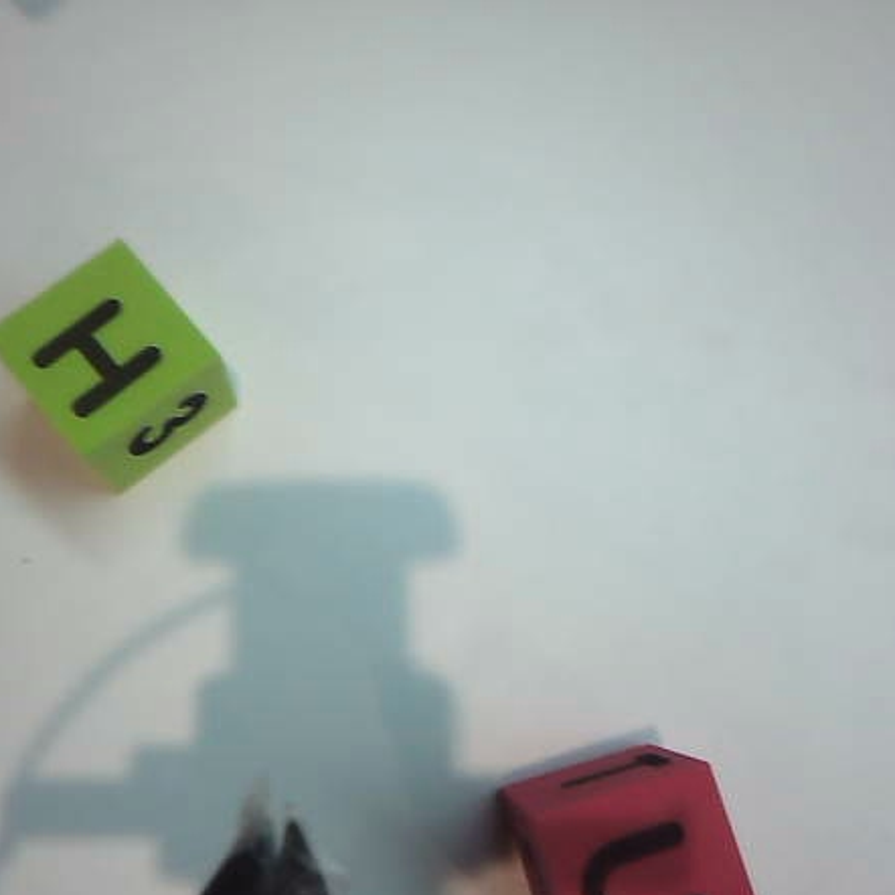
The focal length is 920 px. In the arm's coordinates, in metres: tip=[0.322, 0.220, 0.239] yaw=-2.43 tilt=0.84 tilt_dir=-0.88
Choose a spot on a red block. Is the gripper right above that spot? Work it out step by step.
Red block: at (636, 871)
Spot straight below the gripper: (324, 781)
Offset right in the picture ~ 0.084 m
Offset up in the picture ~ -0.019 m
Picture right, in the arm's axes = (cos(yaw), sin(yaw)) = (cos(-2.43), sin(-2.43)) = (-0.757, -0.653)
Picture up, in the arm's axes = (-sin(yaw), cos(yaw)) = (0.653, -0.757)
Move = offset right * picture right + offset up * picture up = 0.084 * (-0.757, -0.653) + (-0.019) * (0.653, -0.757) = (-0.076, -0.040) m
Target = tip + move = (0.322, 0.220) + (-0.076, -0.040) = (0.246, 0.180) m
Distance to move = sqrt((-0.076)**2 + (-0.040)**2) = 0.086 m
Lined up (within 0.02 m)? 0.086 >= 0.02, so no
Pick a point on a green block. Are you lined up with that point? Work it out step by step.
Green block: at (114, 363)
Spot straight below the gripper: (324, 781)
Offset right in the picture ~ -0.065 m
Offset up in the picture ~ 0.118 m
Picture right, in the arm's axes = (cos(yaw), sin(yaw)) = (cos(-2.43), sin(-2.43)) = (-0.757, -0.653)
Picture up, in the arm's axes = (-sin(yaw), cos(yaw)) = (0.653, -0.757)
Move = offset right * picture right + offset up * picture up = -0.065 * (-0.757, -0.653) + 0.118 * (0.653, -0.757) = (0.126, -0.047) m
Target = tip + move = (0.322, 0.220) + (0.126, -0.047) = (0.448, 0.173) m
Distance to move = sqrt(0.126**2 + (-0.047)**2) = 0.134 m
Lined up (within 0.02 m)? 0.134 >= 0.02, so no
